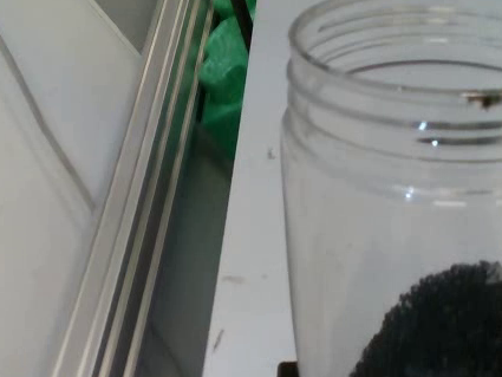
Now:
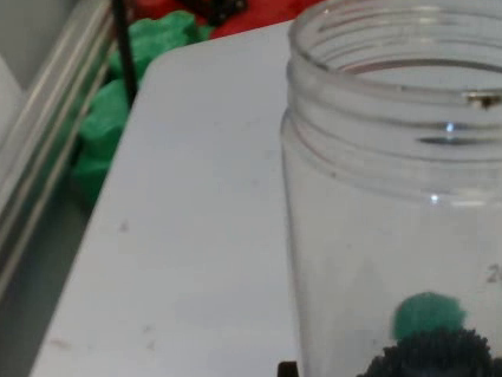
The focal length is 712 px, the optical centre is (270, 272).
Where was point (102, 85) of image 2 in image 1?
[212, 29]
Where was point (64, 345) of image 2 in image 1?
[237, 280]
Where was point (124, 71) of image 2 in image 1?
[234, 8]
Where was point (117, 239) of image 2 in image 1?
[265, 169]
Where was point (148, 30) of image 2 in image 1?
out of view
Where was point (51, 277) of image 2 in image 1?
[199, 229]
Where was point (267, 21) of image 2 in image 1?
out of view
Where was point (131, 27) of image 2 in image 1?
out of view
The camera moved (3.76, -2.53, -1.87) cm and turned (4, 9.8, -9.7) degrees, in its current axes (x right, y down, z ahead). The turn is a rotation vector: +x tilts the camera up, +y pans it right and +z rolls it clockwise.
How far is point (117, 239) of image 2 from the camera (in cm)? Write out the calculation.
Same point in image 1: (265, 169)
Lens distortion: small
With the camera's turn undone = (265, 169) rotated by (-4, -9.8, 9.7) degrees = (156, 208)
Disparity in x = 156 - 117 = 39 px
Pixels from centre = 156 - 270 = -114 px
Depth = (focal length · move right - pixels from centre · move ahead) / disparity = (712 · 3.76 - (-114) · (-1.87)) / 39 = (2677.12 - 213.18) / 39 = 2463.94 / 39 = 63.2 cm
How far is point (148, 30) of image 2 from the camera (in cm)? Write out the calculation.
Same point in image 1: out of view, so can't triangulate
Depth ≈ 101.9 cm
